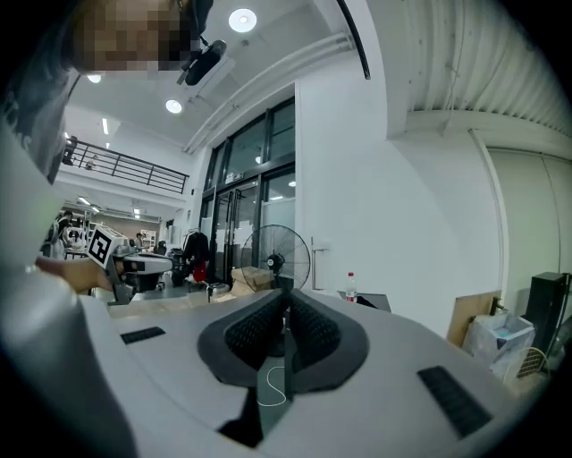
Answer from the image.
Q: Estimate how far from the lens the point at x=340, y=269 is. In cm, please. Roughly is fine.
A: 129 cm
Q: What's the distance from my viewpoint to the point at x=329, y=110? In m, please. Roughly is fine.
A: 1.53 m
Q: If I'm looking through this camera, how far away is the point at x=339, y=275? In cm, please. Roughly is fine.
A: 129 cm
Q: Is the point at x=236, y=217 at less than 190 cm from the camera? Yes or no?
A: no
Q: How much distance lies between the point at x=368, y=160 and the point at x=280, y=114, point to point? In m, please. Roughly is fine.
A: 2.67 m
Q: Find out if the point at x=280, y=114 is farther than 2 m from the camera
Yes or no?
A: yes
